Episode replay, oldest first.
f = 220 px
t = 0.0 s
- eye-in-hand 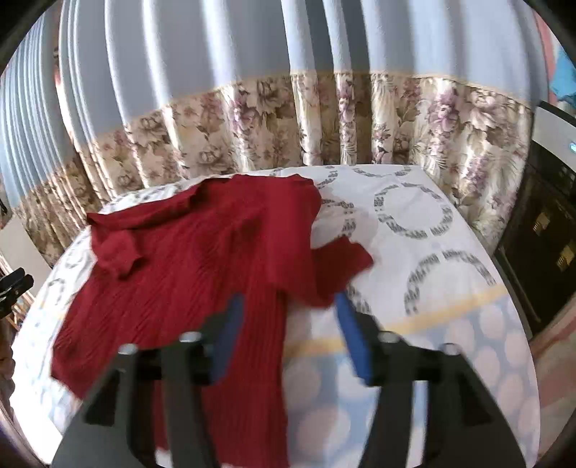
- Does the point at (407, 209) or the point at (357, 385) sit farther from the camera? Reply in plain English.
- Looking at the point at (407, 209) and the point at (357, 385), the one further back is the point at (407, 209).
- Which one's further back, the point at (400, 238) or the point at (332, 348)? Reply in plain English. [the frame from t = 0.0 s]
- Of the point at (400, 238) and the point at (332, 348), the camera is farther from the point at (400, 238).
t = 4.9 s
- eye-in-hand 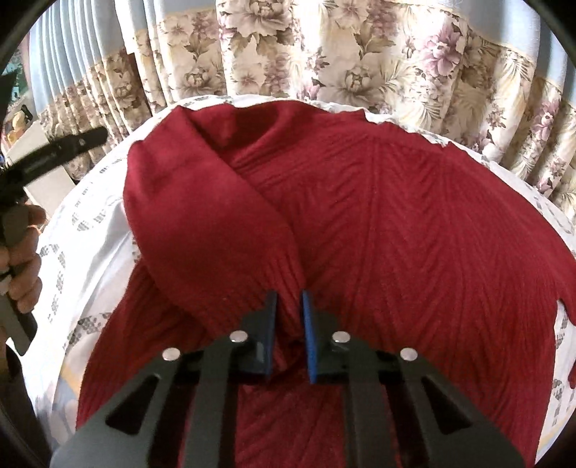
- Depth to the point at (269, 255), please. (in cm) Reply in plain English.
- The point at (269, 255) has a depth from the camera of 13.7 centimeters.
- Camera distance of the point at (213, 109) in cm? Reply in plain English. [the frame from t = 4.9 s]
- The distance from the camera to the point at (213, 109) comes out to 21.6 centimeters.
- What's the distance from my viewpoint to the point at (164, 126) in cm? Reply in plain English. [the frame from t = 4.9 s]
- The point at (164, 126) lies at roughly 21.7 centimeters from the camera.
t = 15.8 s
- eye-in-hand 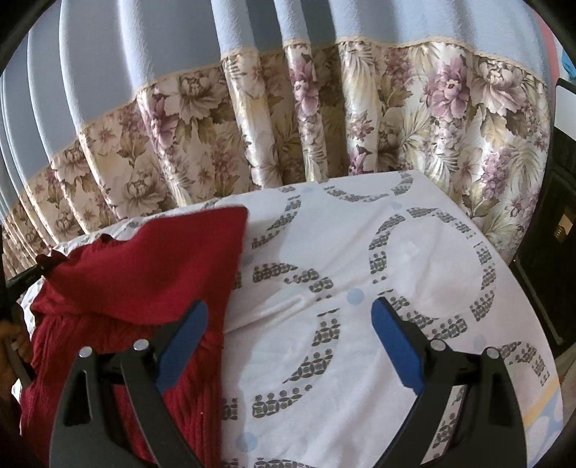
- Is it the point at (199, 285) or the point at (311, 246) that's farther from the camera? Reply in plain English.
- Comparing the point at (311, 246) and the point at (199, 285), the more distant object is the point at (311, 246).
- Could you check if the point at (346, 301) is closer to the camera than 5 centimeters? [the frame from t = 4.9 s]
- Nope
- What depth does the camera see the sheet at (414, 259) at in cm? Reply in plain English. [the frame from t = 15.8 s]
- In camera coordinates, the sheet at (414, 259) has a depth of 19.9 centimeters.
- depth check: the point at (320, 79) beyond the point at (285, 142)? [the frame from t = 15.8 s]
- Nope
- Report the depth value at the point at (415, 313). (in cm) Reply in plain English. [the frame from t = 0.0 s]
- Measured from the camera, the point at (415, 313) is 21.0 centimeters away.
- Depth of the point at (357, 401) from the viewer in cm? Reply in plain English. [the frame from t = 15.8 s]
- The camera sees the point at (357, 401) at a depth of 11.9 centimeters.
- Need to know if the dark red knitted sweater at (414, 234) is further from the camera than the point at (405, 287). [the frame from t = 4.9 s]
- Yep
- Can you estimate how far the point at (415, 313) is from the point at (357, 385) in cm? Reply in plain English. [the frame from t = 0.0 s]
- The straight-line distance between the point at (357, 385) and the point at (415, 313) is 10.5 centimeters.
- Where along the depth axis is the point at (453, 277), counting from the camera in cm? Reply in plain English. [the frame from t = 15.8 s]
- The range from the camera to the point at (453, 277) is 17.3 centimeters.
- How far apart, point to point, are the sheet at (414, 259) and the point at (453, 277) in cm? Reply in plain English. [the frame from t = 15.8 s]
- The distance from the sheet at (414, 259) to the point at (453, 277) is 4.7 centimeters.
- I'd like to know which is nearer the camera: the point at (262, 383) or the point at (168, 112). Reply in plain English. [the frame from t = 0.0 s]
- Looking at the point at (262, 383) and the point at (168, 112), what sits nearer the lens is the point at (262, 383).
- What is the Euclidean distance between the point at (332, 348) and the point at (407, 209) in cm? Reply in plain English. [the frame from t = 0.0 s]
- The actual distance between the point at (332, 348) and the point at (407, 209) is close to 27.7 centimeters.
